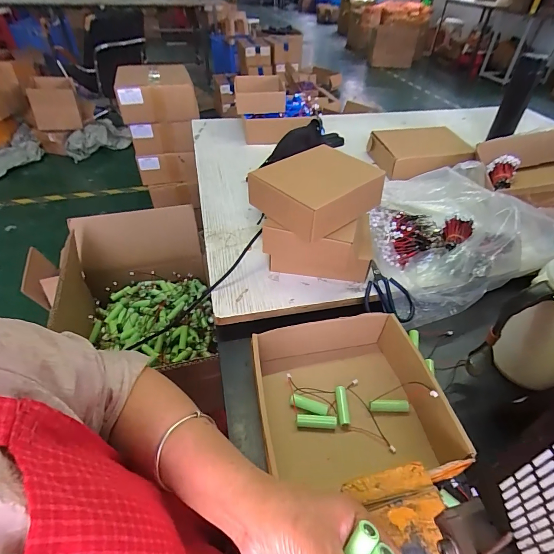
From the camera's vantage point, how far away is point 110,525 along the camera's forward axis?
0.195 meters

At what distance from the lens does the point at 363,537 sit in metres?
0.211

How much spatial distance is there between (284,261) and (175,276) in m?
0.453

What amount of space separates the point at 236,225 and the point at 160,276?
1.022 feet

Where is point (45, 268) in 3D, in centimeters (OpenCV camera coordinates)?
(-99.9, -3.8, 150.9)

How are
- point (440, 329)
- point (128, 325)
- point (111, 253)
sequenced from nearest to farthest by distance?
point (440, 329)
point (128, 325)
point (111, 253)

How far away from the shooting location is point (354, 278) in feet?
1.831

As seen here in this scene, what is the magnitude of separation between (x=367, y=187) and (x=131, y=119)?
143.9 centimetres

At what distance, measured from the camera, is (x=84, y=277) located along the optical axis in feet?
2.766

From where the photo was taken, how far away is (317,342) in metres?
0.492

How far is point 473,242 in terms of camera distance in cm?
56.1

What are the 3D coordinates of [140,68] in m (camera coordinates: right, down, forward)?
(-0.701, -1.072, 1.774)

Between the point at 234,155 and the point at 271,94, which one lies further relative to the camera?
the point at 234,155

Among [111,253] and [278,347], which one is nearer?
[278,347]

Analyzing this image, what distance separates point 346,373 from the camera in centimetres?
48.6

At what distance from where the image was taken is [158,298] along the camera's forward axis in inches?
32.09

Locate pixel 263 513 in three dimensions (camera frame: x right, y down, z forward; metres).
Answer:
(-0.009, 0.154, 0.224)

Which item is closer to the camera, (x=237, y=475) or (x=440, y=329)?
(x=237, y=475)

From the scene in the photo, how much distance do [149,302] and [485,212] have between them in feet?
2.371

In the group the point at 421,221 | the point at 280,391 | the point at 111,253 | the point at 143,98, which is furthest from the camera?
the point at 143,98

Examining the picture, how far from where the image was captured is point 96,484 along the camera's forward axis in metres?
0.209

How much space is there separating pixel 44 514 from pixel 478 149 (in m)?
0.945

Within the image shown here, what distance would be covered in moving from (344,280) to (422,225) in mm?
211
